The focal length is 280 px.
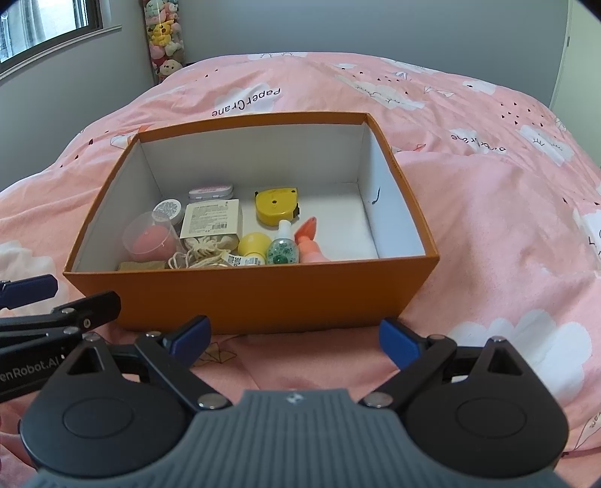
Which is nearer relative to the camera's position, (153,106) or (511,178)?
(511,178)

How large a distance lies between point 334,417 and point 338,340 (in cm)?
20.6

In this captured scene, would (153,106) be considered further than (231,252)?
Yes

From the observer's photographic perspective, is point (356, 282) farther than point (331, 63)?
No

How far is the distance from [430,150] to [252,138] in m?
0.318

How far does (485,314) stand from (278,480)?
205 mm

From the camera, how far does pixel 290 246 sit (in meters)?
0.270

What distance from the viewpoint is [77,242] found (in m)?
0.188

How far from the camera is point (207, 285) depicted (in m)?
0.185

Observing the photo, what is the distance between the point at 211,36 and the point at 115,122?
1600 millimetres

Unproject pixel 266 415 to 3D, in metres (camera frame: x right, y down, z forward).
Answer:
(-0.006, 0.034, 0.052)

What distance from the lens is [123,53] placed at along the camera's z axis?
1.235 meters

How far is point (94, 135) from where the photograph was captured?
0.495 metres

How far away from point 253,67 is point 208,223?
522 mm

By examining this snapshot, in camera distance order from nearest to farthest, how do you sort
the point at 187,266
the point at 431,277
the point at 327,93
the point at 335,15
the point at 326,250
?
the point at 431,277, the point at 187,266, the point at 326,250, the point at 327,93, the point at 335,15

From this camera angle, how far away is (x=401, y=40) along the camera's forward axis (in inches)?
55.74

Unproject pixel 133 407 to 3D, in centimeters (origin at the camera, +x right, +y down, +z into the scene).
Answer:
(-3.7, 3.5, 4.9)

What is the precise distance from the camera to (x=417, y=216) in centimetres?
20.4

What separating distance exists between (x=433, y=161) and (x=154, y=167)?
36.6 centimetres

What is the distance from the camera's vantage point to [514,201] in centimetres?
23.5

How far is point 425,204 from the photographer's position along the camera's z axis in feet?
0.918

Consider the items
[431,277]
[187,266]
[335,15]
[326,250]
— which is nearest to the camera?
[431,277]

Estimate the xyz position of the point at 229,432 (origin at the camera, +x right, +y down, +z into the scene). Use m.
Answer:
(-0.013, 0.035, 0.046)
